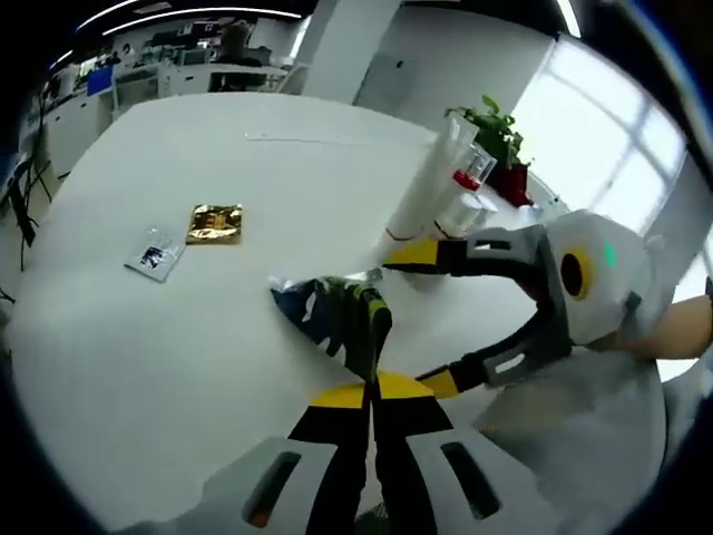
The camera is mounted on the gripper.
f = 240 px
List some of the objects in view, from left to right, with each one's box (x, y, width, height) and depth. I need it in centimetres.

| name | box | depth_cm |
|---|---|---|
| gold foil packet | [186, 204, 57, 40] | 22.7 |
| white plastic tube | [377, 114, 101, 147] | 24.7 |
| green potted plant | [446, 95, 85, 111] | 72.0 |

